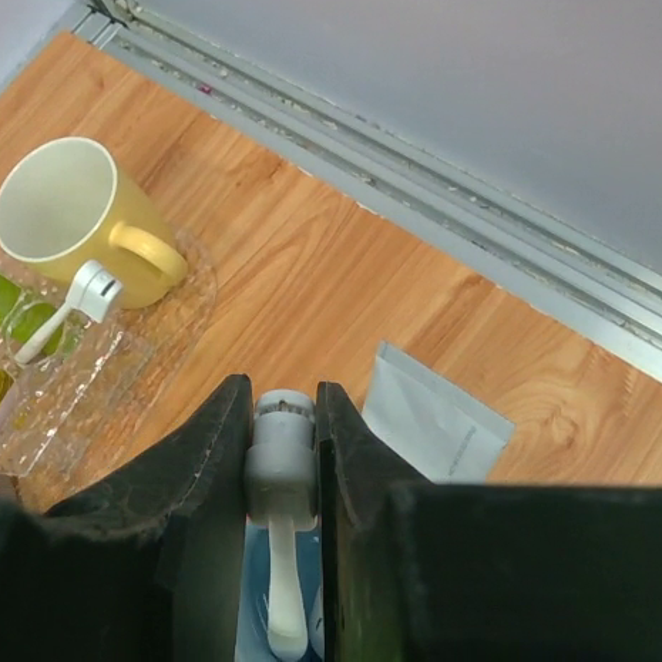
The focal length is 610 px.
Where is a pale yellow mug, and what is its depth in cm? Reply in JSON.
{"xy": [73, 214], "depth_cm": 38.3}
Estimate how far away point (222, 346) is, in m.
0.403
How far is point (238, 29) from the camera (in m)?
0.497
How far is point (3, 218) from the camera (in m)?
0.351
